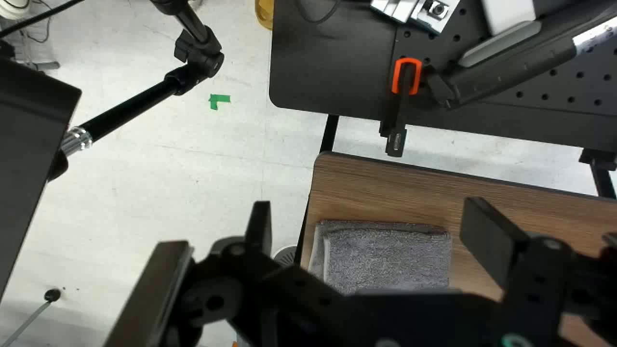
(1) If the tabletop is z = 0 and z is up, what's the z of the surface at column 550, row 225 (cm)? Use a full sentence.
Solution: Measured up from the tabletop, the surface at column 550, row 225 is at 0.0 centimetres.
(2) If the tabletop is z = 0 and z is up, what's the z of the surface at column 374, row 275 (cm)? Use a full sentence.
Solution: Measured up from the tabletop, the surface at column 374, row 275 is at 3.6 centimetres.
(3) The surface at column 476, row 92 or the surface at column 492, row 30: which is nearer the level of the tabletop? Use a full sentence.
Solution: Of the surface at column 476, row 92 and the surface at column 492, row 30, the surface at column 492, row 30 is lower.
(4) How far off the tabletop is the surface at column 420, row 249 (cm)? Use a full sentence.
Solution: Relative to the tabletop, the height of the surface at column 420, row 249 is 3.4 centimetres.
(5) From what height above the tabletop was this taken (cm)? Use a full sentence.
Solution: The camera is 43.5 centimetres above the tabletop.
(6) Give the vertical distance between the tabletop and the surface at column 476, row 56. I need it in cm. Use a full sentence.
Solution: Relative to the tabletop, the height of the surface at column 476, row 56 is 4.3 centimetres.
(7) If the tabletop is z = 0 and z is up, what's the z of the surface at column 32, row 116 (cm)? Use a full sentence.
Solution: Measured up from the tabletop, the surface at column 32, row 116 is at 27.1 centimetres.
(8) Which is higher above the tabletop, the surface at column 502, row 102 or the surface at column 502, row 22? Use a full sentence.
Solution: Of the surface at column 502, row 102 and the surface at column 502, row 22, the surface at column 502, row 22 is higher.
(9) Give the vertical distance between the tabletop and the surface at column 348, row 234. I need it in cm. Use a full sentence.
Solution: Relative to the tabletop, the height of the surface at column 348, row 234 is 2.3 centimetres.
